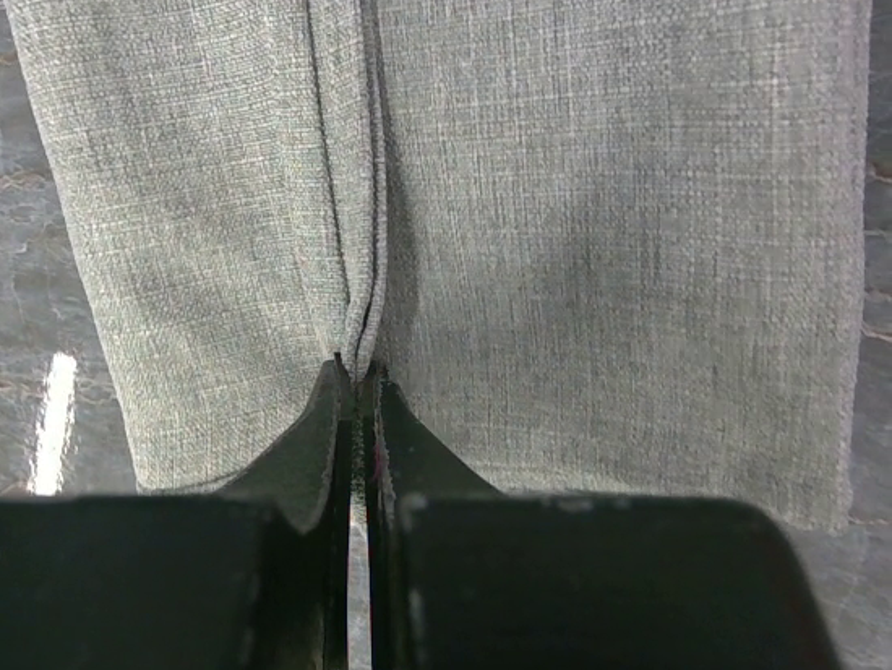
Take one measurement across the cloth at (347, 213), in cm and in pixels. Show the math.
Real size ~ 15.9 cm
Endpoints: (67, 213), (860, 213)
Apparent size = 860 - 67 = 793 px
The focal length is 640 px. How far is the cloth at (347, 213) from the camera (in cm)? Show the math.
Distance = focal length * real size / apparent size = 640 * 15.9 / 793 = 12.8 cm
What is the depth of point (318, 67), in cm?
13.0
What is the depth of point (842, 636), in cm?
14.2
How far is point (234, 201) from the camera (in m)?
0.143
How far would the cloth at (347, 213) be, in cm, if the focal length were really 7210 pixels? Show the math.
Distance = focal length * real size / apparent size = 7210 * 15.9 / 793 = 144.6 cm
